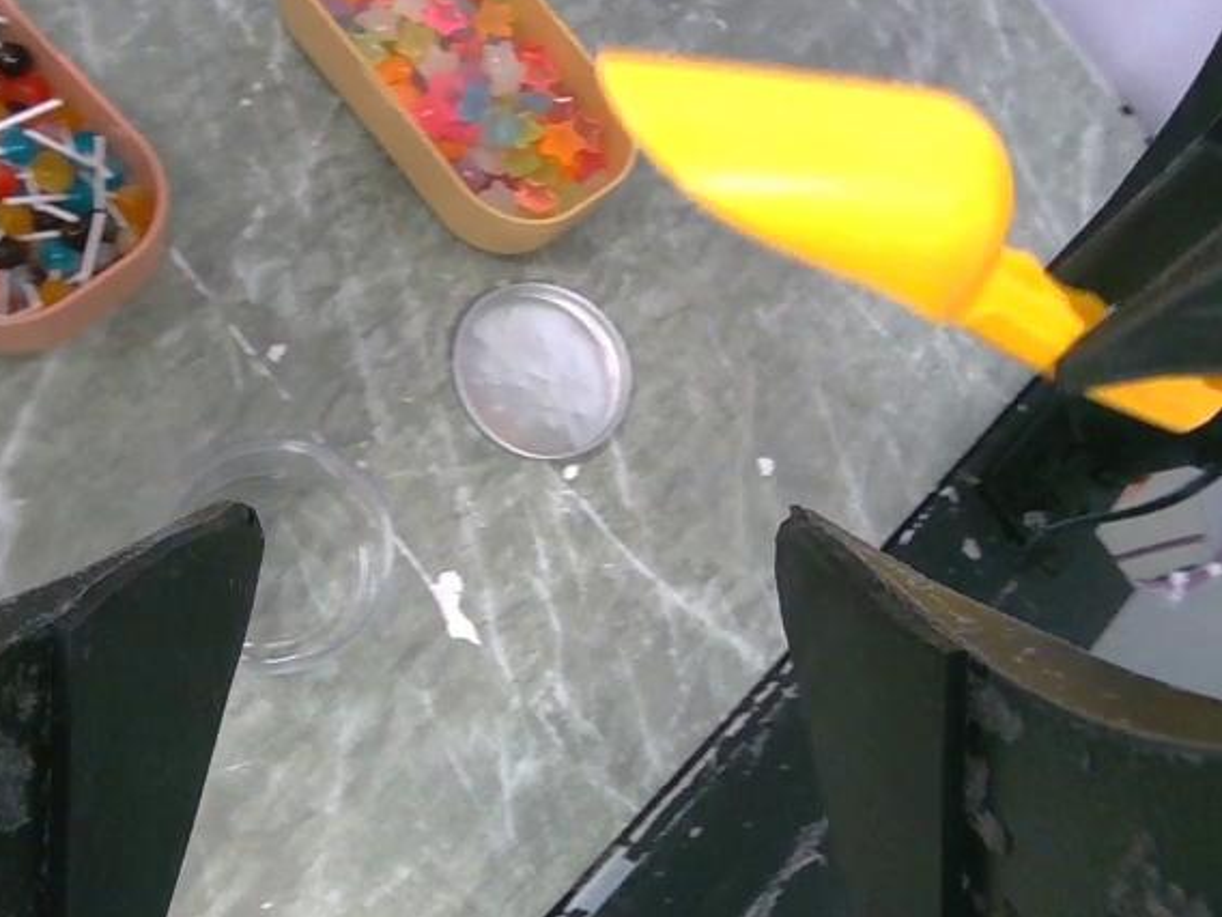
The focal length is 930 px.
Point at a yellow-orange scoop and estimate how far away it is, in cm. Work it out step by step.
Position in the image: (853, 168)
Edges: (815, 265), (899, 85)
Apparent span = √((899 − 815)² + (265 − 85)²) = 199 px
Actual span ≈ 4.8 cm
Distance = focal length × actual span ÷ apparent span = 930 × 4.8 ÷ 199 = 22.4 cm
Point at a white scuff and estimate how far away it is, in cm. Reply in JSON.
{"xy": [448, 588], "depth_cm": 40.0}
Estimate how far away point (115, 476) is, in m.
0.365
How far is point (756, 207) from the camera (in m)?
0.208
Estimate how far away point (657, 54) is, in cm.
51.9
